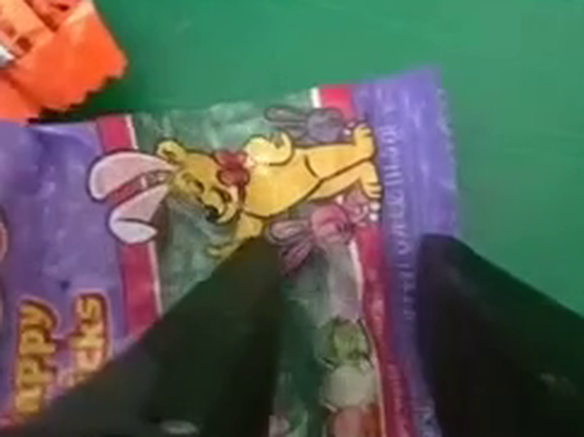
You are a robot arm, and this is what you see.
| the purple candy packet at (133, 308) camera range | 0.103 m |
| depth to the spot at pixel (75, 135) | 0.101 m |
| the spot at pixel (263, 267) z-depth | 0.095 m |
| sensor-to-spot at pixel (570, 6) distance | 0.105 m |
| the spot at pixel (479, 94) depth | 0.104 m |
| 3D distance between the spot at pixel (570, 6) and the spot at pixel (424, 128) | 0.027 m |
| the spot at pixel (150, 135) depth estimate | 0.099 m |
